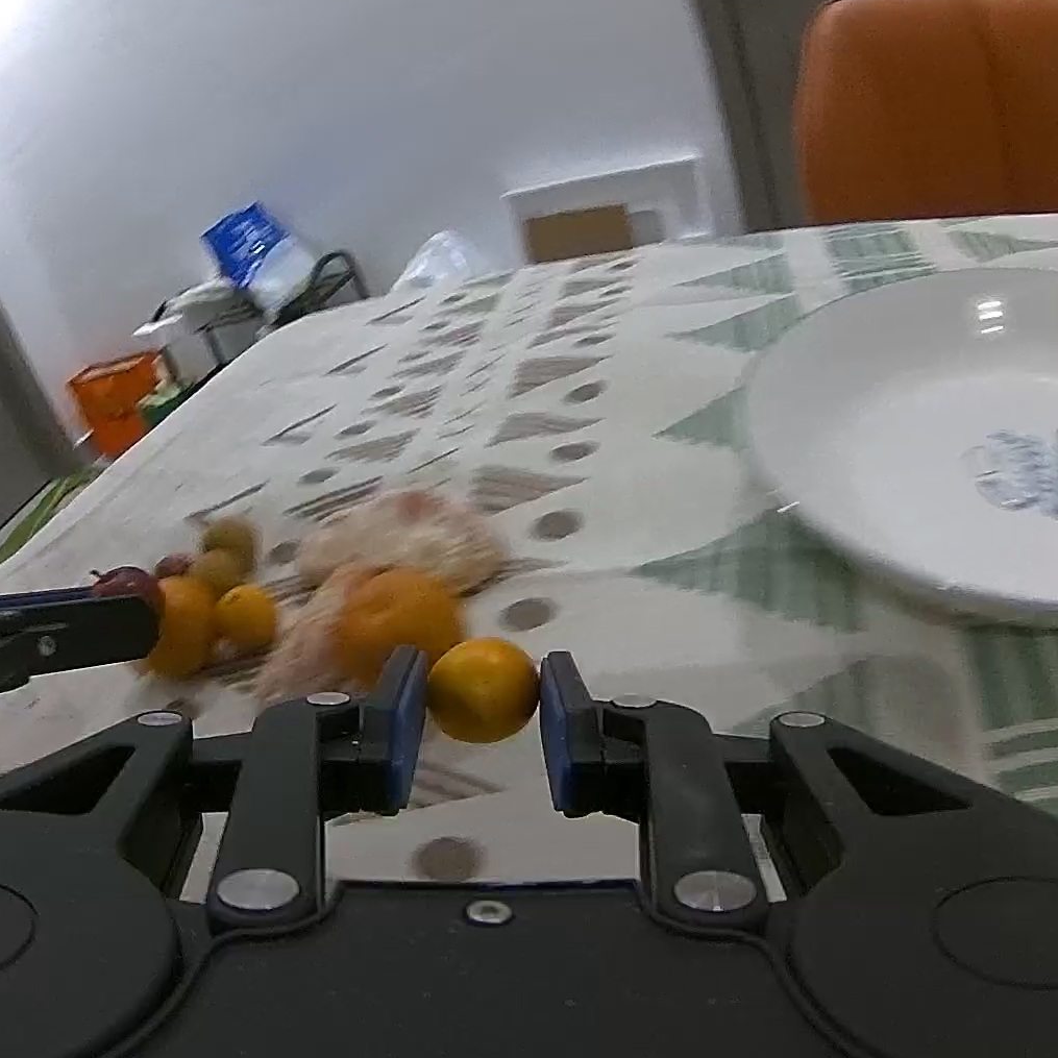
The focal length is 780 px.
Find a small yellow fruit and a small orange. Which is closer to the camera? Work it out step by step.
Small yellow fruit: pixel (248, 617), depth ≈ 28.1 cm
Small orange: pixel (480, 692), depth ≈ 12.2 cm
Compare the depths: 12.2 < 28.1
Answer: small orange
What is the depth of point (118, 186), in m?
2.100
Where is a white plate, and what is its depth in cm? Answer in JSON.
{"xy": [1030, 447], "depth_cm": 23.6}
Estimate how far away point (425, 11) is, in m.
1.559
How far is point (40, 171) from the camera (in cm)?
215.6
